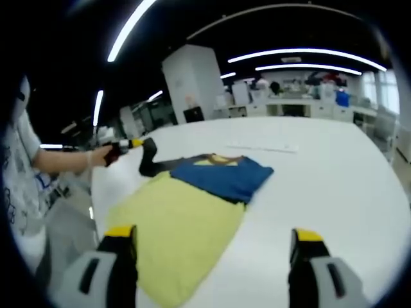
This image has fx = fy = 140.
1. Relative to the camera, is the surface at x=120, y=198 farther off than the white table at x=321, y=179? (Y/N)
Y.
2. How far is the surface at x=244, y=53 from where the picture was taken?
3.504 metres.
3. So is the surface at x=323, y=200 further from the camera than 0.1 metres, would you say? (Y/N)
Y.
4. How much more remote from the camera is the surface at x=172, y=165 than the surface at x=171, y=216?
0.249 metres.
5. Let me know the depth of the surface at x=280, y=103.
1.988 metres.
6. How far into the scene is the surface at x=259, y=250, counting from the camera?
0.169 metres.
